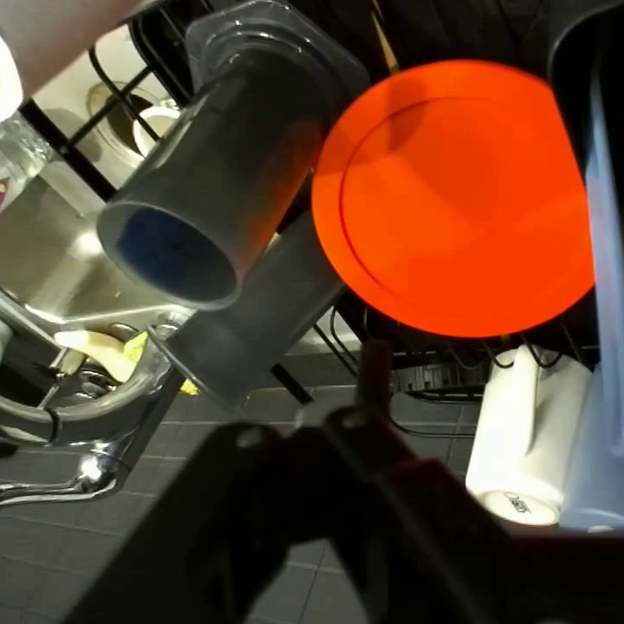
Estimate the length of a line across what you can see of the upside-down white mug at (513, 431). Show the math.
Physical size ≈ 6.6 cm
Edges: (478, 424), (572, 445)
Size in the image = √((572 - 478)² + (445 - 424)²) = 96 px
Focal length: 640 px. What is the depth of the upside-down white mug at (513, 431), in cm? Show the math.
Distance = focal length × physical size / size in the image = 640 × 6.6 / 96 = 44.0 cm
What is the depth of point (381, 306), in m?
0.38
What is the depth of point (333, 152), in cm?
33.3
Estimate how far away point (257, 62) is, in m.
0.31
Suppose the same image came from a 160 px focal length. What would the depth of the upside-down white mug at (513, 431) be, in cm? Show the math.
Distance = focal length × physical size / size in the image = 160 × 6.6 / 96 = 11.0 cm
